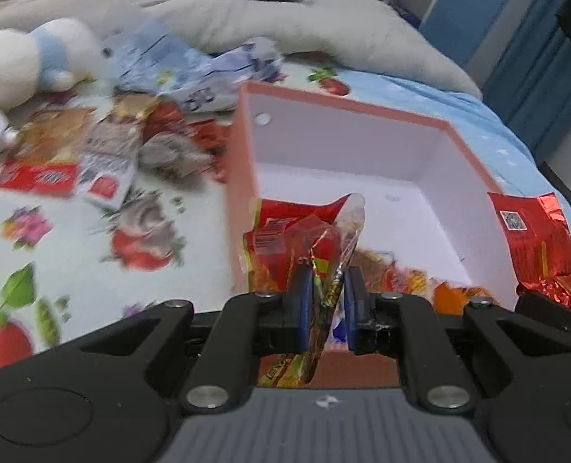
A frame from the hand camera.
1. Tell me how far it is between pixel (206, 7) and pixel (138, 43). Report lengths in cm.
About 20.3 centimeters.
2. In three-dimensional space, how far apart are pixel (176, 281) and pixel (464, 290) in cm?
About 29.7 centimeters.
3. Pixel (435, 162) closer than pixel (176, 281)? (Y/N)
N.
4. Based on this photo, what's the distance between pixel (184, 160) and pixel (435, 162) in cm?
About 36.3 centimeters.
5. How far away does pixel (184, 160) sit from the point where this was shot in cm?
About 46.1 centimeters.
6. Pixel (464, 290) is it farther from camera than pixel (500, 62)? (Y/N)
N.
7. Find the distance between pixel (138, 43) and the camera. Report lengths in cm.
About 56.8 centimeters.
